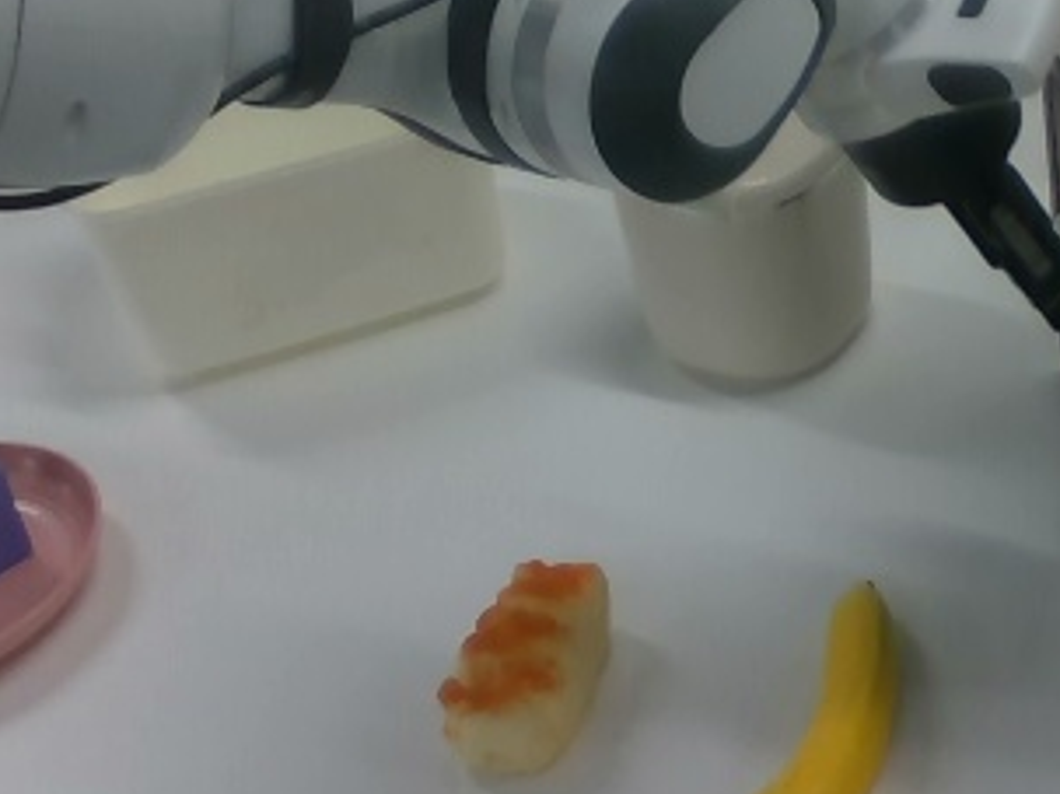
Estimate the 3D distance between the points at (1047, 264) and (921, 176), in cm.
6.7
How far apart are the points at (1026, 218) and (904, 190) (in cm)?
5.5
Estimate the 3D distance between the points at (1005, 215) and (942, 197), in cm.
3.1
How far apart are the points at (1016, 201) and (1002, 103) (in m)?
0.04
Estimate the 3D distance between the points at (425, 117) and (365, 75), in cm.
3.3
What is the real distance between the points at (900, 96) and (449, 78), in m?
0.17
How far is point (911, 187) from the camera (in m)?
0.89
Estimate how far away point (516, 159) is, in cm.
80.7
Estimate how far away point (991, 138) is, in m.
0.88
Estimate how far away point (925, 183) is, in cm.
88.2
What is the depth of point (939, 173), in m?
0.88
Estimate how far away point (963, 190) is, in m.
0.89
